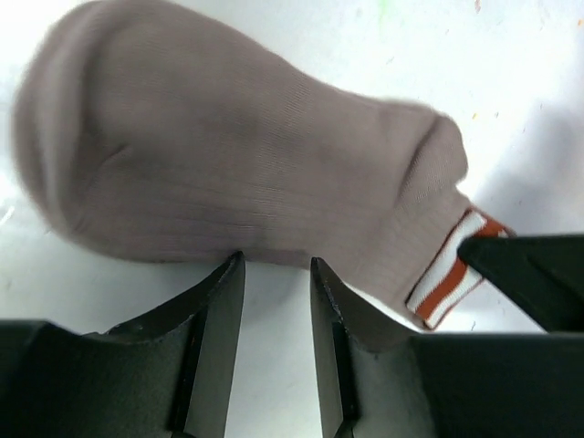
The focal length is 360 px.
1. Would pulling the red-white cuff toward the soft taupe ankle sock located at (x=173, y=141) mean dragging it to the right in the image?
no
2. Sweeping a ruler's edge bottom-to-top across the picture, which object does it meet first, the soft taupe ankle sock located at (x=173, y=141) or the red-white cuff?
the red-white cuff
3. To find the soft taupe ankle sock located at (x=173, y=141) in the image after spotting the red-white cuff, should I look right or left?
left
